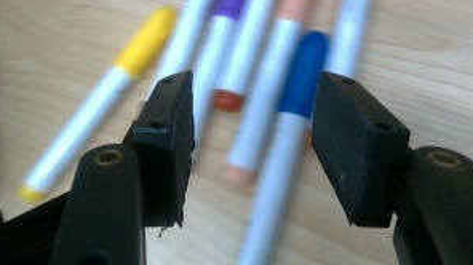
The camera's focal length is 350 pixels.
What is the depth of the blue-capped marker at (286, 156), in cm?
16.9
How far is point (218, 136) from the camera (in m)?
0.190
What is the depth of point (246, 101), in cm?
18.8
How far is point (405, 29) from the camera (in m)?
0.185
